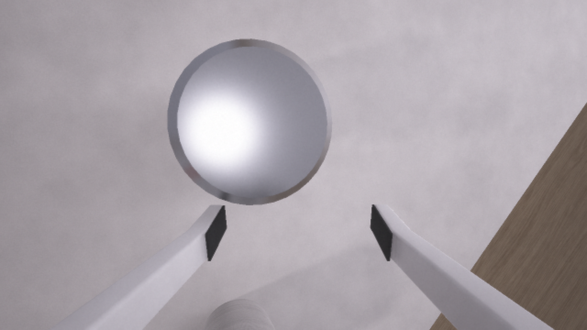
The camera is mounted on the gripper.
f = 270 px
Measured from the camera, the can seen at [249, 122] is ten centimetres away.
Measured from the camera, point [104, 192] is twenty centimetres away.
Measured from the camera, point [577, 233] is one hundred sixty-four centimetres away.
